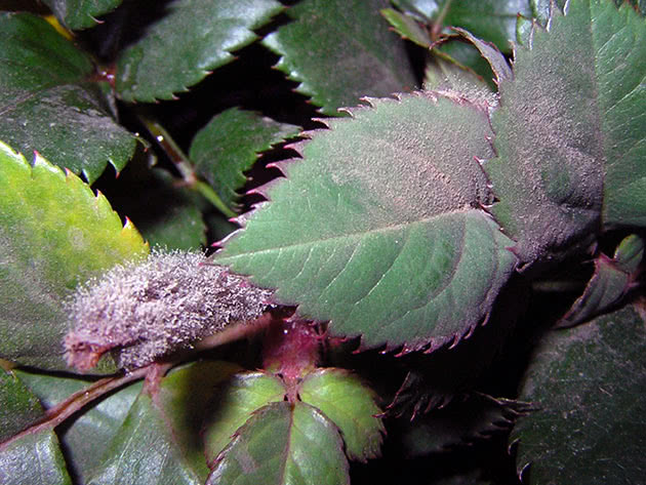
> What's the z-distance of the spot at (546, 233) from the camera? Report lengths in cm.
10 cm from the camera.
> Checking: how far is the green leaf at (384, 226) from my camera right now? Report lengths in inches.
4 in or so.
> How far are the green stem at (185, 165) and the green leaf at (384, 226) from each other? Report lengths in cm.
Close to 6 cm.
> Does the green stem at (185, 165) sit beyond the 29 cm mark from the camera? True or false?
False
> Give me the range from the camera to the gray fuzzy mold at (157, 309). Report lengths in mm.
That's 94 mm.
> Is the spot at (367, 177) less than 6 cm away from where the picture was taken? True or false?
False
